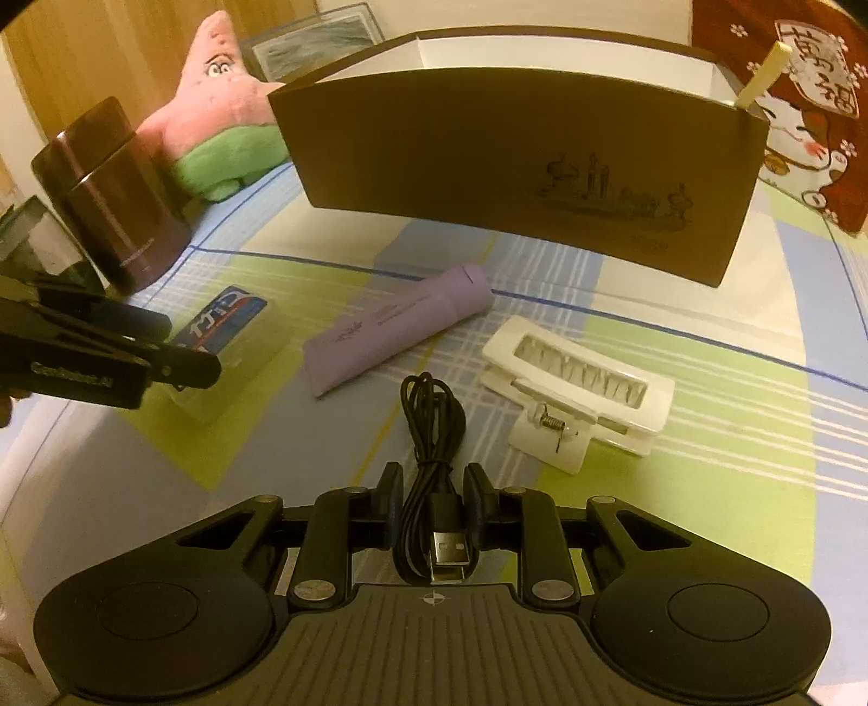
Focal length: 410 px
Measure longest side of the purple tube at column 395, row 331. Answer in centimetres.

close to 11.5 cm

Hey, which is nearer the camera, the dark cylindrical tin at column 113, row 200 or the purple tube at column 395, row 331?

It looks like the purple tube is nearer.

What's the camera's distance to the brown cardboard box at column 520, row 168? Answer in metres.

About 0.219 m from the camera.

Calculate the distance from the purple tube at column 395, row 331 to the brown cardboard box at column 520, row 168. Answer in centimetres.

Straight line: 12.5 cm.

